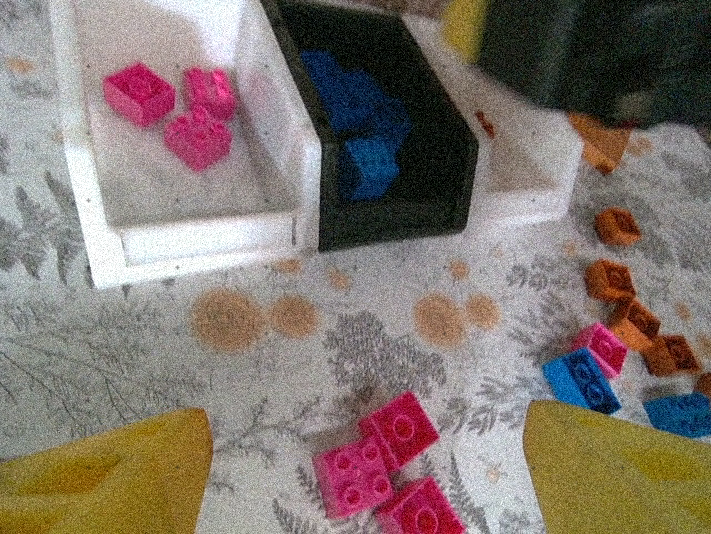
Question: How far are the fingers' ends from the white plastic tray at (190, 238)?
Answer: roughly 16.8cm

